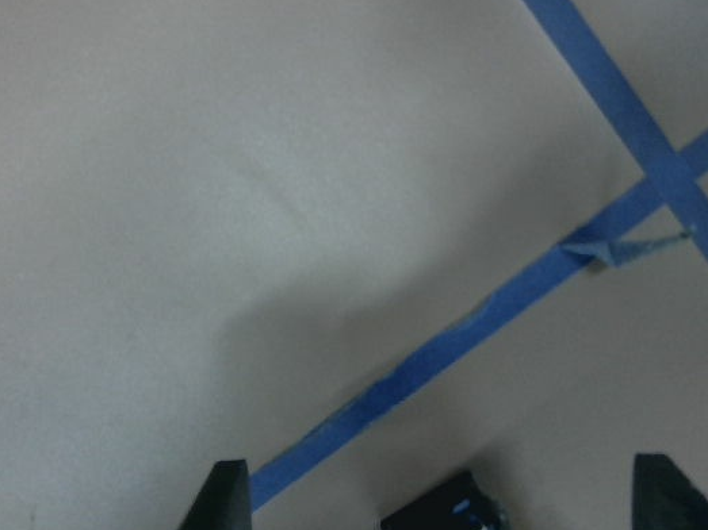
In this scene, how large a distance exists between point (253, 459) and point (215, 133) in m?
0.098

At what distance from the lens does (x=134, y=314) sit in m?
0.186

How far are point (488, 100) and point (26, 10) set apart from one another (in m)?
0.126

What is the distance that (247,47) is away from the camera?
0.554 feet

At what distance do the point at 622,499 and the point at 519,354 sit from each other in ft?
0.191

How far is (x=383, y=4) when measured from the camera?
16.5cm

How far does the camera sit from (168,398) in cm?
19.1

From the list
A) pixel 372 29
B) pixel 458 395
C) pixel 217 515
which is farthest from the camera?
pixel 458 395

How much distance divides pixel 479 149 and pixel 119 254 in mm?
106

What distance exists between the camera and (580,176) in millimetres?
172

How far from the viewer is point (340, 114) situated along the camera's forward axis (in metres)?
0.171

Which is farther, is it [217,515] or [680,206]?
[680,206]

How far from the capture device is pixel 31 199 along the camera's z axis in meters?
0.180

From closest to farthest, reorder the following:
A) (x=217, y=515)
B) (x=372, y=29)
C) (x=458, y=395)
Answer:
(x=217, y=515)
(x=372, y=29)
(x=458, y=395)

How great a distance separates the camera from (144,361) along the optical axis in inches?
7.44

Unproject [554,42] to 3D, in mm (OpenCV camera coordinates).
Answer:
(54, -60, 165)

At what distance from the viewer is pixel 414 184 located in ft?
0.573

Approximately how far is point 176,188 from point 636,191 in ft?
0.424

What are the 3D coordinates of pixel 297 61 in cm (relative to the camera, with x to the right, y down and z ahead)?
(-1.5, -5.5, 16.9)

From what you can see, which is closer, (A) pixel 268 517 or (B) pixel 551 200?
(B) pixel 551 200

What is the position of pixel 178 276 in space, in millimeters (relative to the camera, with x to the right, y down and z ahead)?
(-50, 3, 183)

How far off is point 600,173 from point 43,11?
157mm

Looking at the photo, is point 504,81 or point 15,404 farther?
point 15,404
